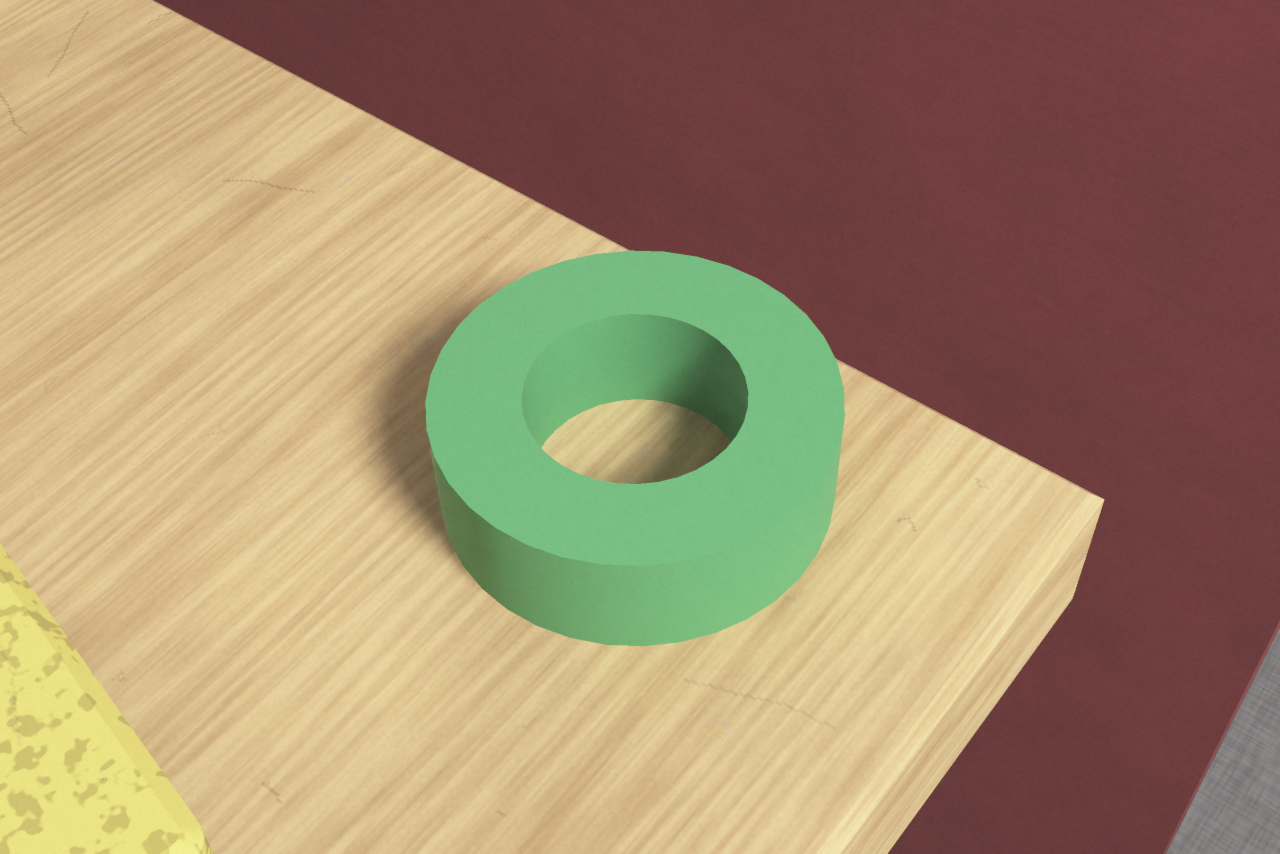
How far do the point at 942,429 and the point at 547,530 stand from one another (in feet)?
0.228

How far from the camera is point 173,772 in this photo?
21.5 centimetres

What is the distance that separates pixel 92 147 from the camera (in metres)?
0.298

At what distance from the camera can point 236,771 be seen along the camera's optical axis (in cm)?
21.5

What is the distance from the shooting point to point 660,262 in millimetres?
248

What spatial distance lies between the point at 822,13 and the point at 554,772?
448 millimetres

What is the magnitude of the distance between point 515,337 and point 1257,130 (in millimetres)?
365

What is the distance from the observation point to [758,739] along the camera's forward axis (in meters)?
0.216

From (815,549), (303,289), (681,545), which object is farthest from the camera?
(303,289)

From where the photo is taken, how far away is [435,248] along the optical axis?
279 mm

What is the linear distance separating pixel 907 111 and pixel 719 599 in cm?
42.4

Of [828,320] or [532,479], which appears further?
[828,320]

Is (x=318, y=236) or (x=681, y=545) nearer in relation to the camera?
(x=681, y=545)

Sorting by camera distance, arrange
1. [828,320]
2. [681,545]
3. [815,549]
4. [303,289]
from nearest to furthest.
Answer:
[681,545]
[815,549]
[303,289]
[828,320]

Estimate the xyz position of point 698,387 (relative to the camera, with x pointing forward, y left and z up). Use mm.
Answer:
(249, -9, 6)

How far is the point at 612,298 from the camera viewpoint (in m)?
0.243

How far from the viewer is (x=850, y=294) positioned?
0.697 metres

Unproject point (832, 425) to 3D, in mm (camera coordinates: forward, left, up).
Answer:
(227, -27, 0)

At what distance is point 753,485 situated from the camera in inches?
8.66

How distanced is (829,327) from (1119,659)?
0.656 ft

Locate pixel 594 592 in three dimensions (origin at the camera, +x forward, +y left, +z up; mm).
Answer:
(217, 6, -22)

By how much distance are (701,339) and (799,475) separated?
0.030m
